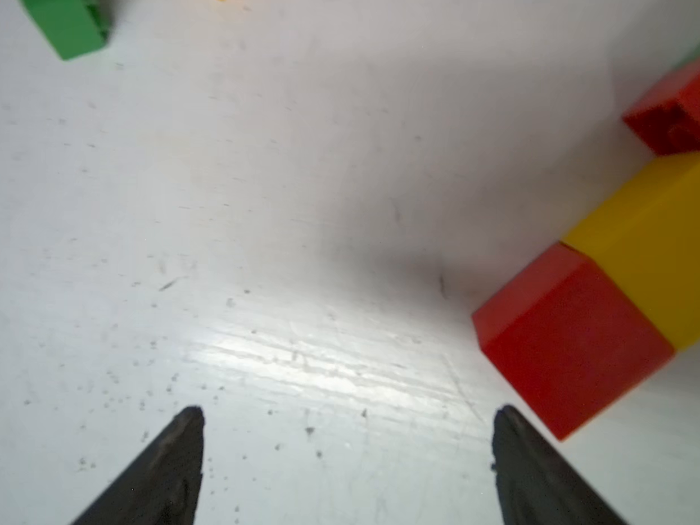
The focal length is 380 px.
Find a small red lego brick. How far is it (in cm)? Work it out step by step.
Position in the image: (567, 337)
Edges: (513, 386), (622, 292)
Span in pixels = √((622 - 513)² + (386 - 292)²) = 144 px
Real span ≈ 3.7 cm
Depth = focal length · real span / span in pixels = 380 · 3.7 / 144 = 9.8 cm
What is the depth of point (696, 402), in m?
0.125
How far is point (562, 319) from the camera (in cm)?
10.4
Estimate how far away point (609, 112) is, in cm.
12.6
